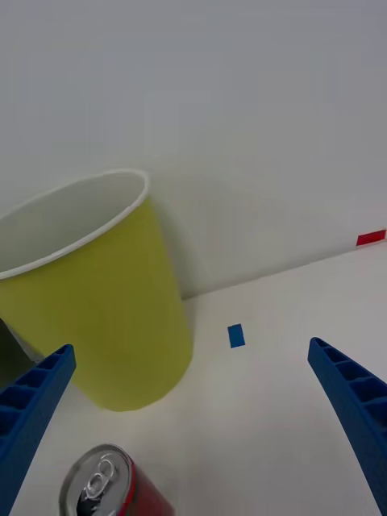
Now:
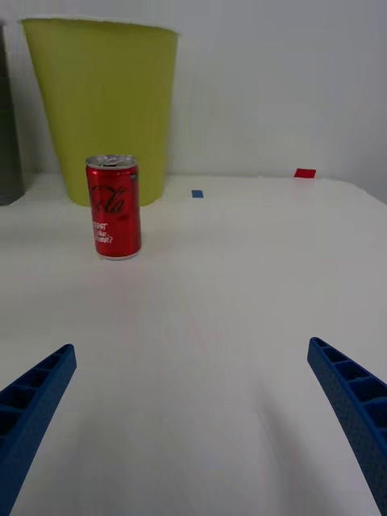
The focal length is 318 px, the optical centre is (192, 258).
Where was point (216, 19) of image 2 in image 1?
[196, 117]
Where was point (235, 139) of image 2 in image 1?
[265, 234]
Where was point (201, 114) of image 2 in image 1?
[214, 222]
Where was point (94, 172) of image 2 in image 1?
out of view
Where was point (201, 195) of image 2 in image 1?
[241, 338]
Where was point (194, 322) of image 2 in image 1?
out of view
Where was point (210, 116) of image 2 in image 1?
[225, 222]
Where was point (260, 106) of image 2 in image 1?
[286, 189]
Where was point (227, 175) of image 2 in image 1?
[268, 272]
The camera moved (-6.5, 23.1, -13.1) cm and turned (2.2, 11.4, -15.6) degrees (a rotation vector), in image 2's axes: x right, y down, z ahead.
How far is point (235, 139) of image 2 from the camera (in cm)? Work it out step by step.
In image 1: (265, 234)
Lens distortion: small
Without the rotation = (265, 234) rotated by (-2.2, -11.4, 15.6) degrees = (203, 258)
Disparity in y = 258 - 139 = 119 px
Pixels from centre = 258 - 258 = 0 px
Depth = (focal length · move down - pixels from centre · move ahead) / disparity = (318 · 23.1 - 0 · (-13.1)) / 119 = (7345.8 - 0) / 119 = 7345.8 / 119 = 61.7 cm
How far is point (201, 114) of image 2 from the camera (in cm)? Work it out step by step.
In image 1: (214, 222)
Lens distortion: small
Without the rotation = (214, 222) rotated by (-2.2, -11.4, 15.6) degrees = (159, 233)
Disparity in y = 233 - 114 = 119 px
Pixels from centre = 233 - 258 = -25 px
Depth = (focal length · move down - pixels from centre · move ahead) / disparity = (318 · 23.1 - (-25) · (-13.1)) / 119 = (7345.8 - 327.5) / 119 = 7018.3 / 119 = 59.0 cm
